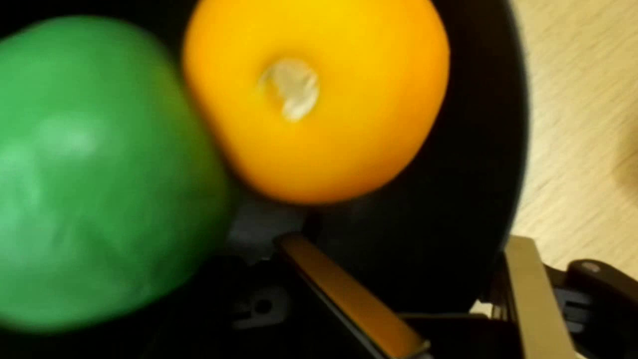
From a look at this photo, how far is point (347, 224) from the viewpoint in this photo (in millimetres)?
157

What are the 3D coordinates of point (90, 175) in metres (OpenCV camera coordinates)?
(-0.050, -0.001, 0.079)

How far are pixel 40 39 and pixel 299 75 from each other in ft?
0.190

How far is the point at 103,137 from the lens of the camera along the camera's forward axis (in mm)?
80

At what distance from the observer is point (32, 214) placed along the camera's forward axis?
7.6 cm

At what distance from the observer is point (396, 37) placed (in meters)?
0.087

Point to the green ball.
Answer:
(89,189)

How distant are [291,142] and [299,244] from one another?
0.041 meters

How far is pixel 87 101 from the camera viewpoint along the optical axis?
0.079 m

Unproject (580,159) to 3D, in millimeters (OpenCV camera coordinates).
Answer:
(117, -10, 165)

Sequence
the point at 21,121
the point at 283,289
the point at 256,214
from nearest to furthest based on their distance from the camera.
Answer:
the point at 21,121
the point at 283,289
the point at 256,214

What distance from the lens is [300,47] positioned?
0.088 meters

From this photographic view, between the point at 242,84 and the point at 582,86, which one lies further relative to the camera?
the point at 582,86

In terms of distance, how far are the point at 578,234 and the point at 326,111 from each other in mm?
148

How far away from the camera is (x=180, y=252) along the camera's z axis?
0.315 ft

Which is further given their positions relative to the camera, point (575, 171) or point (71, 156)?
point (575, 171)

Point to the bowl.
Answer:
(474, 149)

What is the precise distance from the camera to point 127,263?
0.285 feet
